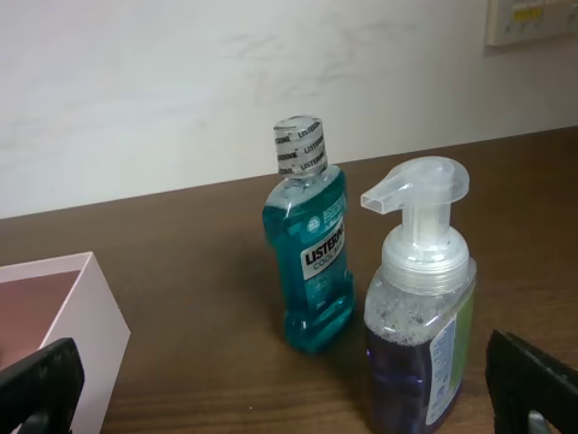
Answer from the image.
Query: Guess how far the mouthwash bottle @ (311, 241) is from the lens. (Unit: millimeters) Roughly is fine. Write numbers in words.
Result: two hundred sixty-three millimetres
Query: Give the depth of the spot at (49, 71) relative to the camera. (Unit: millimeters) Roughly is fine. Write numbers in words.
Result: five hundred twenty-six millimetres
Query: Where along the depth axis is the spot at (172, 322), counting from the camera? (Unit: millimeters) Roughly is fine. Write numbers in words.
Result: three hundred sixty millimetres
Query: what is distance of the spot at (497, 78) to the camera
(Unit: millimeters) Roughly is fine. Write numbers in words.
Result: five hundred ninety-one millimetres
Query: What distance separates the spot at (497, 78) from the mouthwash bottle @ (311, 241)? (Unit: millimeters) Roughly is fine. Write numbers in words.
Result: four hundred ninety-four millimetres
